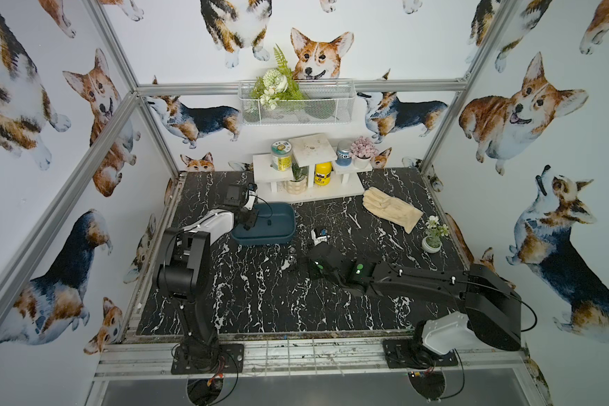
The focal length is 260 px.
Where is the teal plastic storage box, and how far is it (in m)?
(275, 223), 1.054 m
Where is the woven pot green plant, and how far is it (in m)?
(298, 185), 1.081 m
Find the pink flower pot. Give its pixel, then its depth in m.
(362, 151), 0.946 m
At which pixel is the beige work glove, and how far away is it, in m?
(399, 212), 1.084 m
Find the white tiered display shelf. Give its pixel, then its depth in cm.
(315, 171), 109.9 cm
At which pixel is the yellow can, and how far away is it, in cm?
(323, 170), 109.5 cm
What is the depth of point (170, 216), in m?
1.106
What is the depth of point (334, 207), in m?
1.109
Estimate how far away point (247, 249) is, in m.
0.983
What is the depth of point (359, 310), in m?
0.843
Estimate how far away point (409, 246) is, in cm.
98.3
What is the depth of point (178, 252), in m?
0.555
